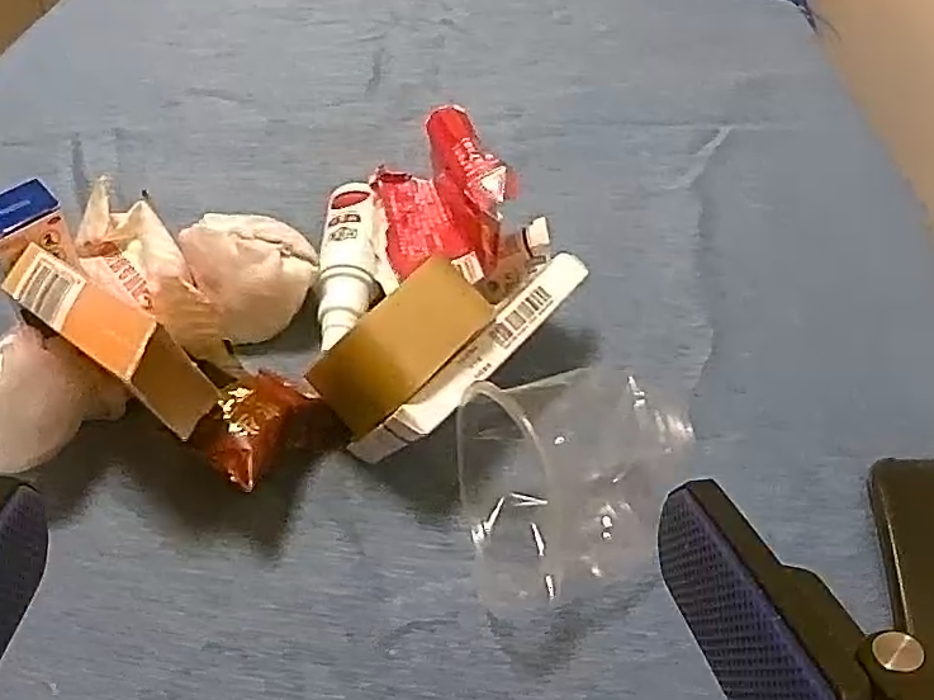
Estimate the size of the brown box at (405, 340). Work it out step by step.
Real size: about 6.9 cm
Opposite edges: (331, 406), (470, 284)
Size in pixels = sqrt((470 - 331)^2 + (406 - 284)^2) = 185 px
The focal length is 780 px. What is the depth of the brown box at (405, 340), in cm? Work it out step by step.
Distance = focal length * real size / size in pixels = 780 * 6.9 / 185 = 29.1 cm
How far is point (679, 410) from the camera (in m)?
0.31
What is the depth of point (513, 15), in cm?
58.7
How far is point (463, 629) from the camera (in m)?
0.25
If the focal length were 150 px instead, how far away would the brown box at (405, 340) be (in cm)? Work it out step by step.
Distance = focal length * real size / size in pixels = 150 * 6.9 / 185 = 5.6 cm
